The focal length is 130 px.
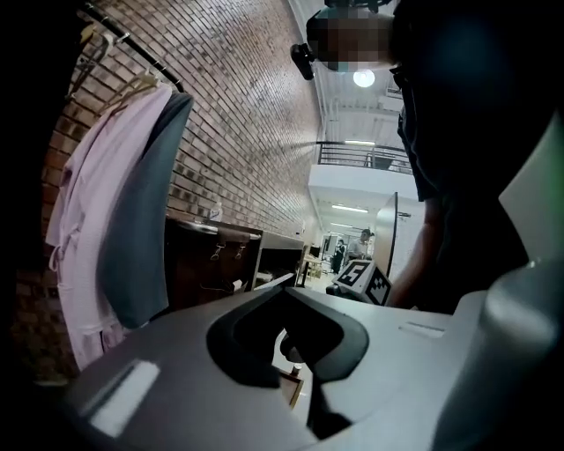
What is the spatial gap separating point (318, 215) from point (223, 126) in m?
4.828

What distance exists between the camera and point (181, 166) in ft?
1.864

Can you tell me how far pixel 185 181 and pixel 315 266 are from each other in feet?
14.518

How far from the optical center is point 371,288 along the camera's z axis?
0.159 m

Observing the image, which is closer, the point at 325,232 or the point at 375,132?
the point at 375,132

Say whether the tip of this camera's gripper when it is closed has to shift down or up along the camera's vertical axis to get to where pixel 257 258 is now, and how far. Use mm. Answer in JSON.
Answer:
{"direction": "down", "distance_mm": 94}

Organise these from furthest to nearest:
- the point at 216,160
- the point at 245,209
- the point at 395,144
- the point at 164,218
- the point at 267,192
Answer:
the point at 395,144 → the point at 267,192 → the point at 245,209 → the point at 216,160 → the point at 164,218

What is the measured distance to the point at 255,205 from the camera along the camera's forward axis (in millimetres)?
1291

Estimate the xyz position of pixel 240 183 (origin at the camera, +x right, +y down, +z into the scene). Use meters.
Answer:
(-0.343, -0.332, 1.034)

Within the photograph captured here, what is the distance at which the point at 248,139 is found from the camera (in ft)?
3.275

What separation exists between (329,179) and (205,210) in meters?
2.926

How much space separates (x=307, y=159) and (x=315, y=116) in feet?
4.910

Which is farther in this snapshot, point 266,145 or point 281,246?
point 266,145

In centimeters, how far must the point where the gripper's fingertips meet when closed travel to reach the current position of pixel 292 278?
121.1

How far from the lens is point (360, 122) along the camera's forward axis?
138.57 inches

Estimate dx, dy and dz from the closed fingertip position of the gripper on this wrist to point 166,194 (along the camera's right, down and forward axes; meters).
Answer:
(-0.234, -0.112, 0.097)

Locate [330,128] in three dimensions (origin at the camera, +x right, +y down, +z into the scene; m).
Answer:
(1.697, -3.353, 3.889)

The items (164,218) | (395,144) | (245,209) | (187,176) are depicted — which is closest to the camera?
(164,218)

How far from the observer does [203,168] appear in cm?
69.7

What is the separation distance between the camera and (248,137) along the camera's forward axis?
3.280ft

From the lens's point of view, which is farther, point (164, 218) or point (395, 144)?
point (395, 144)

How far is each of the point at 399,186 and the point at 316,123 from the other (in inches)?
108.69

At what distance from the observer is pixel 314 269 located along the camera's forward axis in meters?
4.321

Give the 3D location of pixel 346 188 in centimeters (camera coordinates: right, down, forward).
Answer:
(149.3, -81.7, 284.5)

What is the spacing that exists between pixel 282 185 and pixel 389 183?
100.61 inches

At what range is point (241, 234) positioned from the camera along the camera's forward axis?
44.9cm

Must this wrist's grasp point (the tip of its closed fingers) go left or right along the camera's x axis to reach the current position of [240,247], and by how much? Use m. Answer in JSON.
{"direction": "left", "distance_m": 0.160}
